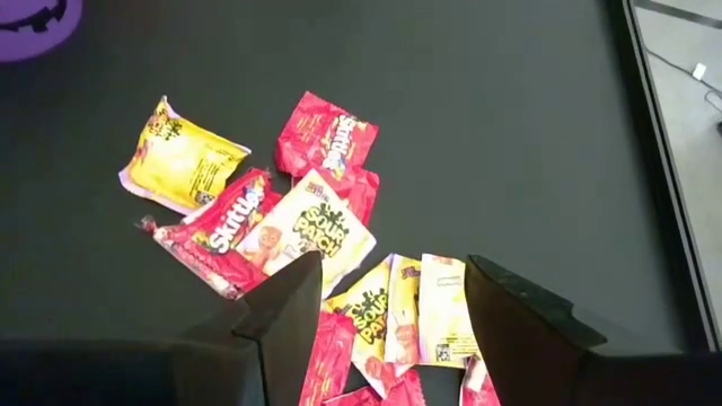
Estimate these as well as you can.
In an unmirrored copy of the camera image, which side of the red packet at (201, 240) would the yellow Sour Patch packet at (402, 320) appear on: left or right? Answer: right
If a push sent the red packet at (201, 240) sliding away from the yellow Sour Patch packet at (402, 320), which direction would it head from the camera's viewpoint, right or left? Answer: left
